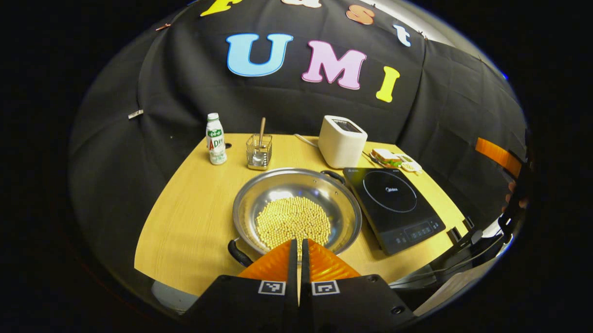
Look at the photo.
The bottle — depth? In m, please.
0.468 metres
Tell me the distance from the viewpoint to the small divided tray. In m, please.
no small divided tray in this image
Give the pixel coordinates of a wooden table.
192,219
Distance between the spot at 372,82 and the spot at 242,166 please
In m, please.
0.900 metres
